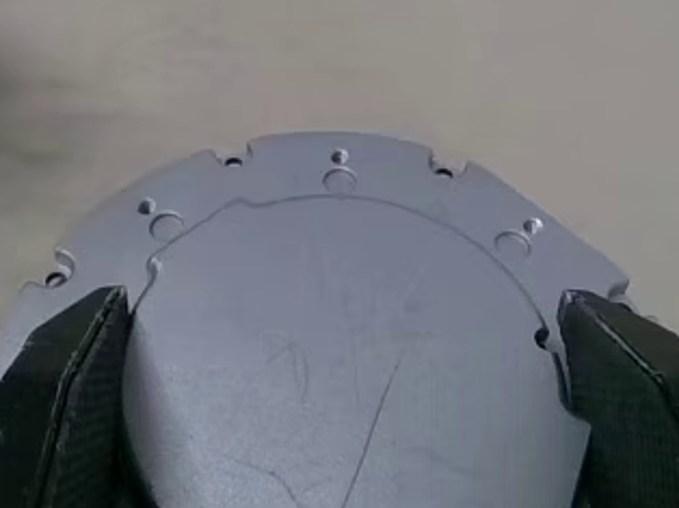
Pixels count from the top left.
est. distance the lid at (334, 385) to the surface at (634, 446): 3.1 centimetres
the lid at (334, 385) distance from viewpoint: 9.8 centimetres
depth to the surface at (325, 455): 9.3 centimetres
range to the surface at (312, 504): 9.0 centimetres
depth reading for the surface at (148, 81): 15.8 centimetres
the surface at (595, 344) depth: 9.7 centimetres
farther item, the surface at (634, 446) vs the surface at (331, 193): the surface at (331, 193)
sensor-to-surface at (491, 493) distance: 9.2 centimetres
